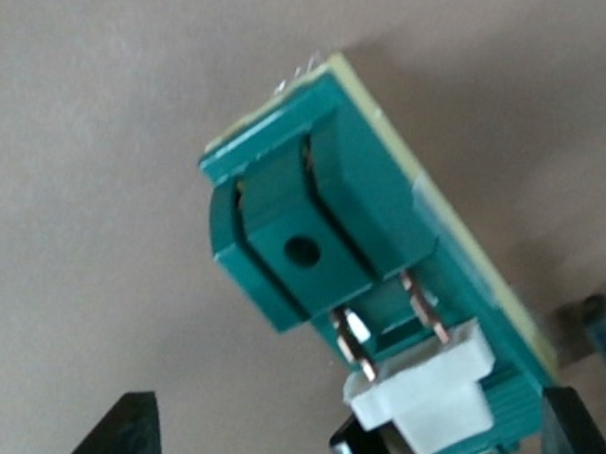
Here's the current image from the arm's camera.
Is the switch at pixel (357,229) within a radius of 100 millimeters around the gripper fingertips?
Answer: Yes
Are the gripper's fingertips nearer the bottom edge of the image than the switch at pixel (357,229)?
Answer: Yes
